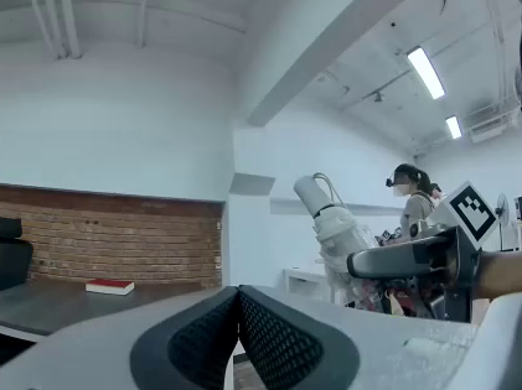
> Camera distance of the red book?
Measured from the camera, the red book is 931 millimetres away.
